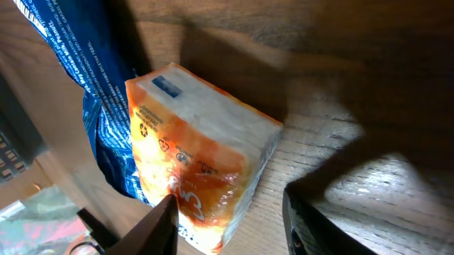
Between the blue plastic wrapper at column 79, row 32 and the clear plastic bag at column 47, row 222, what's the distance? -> ~101.2 cm
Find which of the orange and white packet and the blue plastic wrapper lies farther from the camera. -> the blue plastic wrapper
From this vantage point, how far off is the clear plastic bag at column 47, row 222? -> ~82.5 cm
